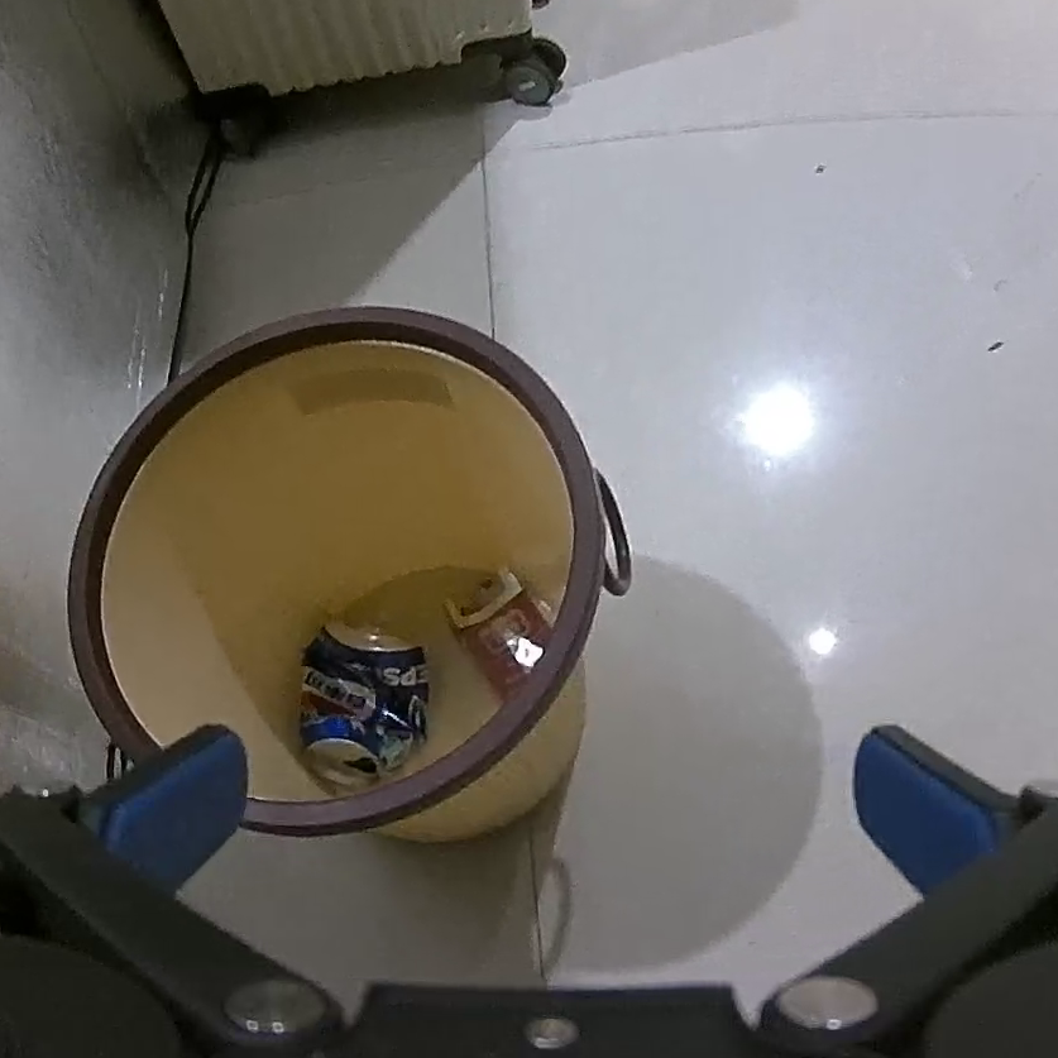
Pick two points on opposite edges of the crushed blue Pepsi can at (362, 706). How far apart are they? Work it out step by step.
Physical size ~ 8.4 cm
Endpoints: (299, 702), (426, 710)
Size in the image = sqrt((426 - 299)**2 + (710 - 702)**2) = 127 px
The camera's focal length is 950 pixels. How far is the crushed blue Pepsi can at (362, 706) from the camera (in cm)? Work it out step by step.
Distance = focal length * physical size / size in the image = 950 * 8.4 / 127 = 62.8 cm
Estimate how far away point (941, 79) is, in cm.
85.4
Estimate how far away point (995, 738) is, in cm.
57.3
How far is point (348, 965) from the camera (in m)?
0.56
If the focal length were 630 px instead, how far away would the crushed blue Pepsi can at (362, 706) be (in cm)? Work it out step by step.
Distance = focal length * physical size / size in the image = 630 * 8.4 / 127 = 41.7 cm
